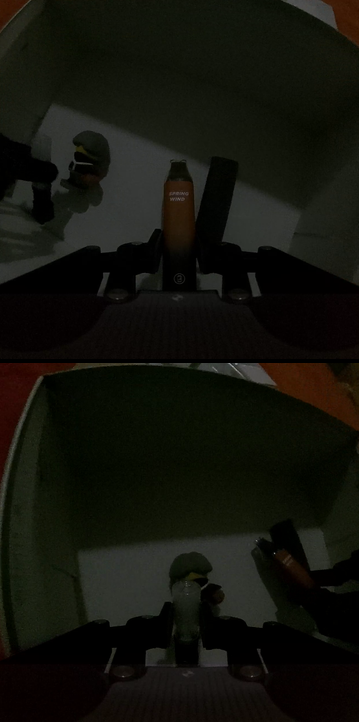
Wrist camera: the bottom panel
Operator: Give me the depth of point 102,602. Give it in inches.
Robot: 7.1
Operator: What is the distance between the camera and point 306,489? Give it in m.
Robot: 0.268
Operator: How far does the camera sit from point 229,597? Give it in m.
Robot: 0.207
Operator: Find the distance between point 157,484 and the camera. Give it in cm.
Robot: 21.6
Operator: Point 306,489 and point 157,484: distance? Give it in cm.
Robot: 21.1
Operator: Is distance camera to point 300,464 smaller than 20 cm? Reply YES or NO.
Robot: NO
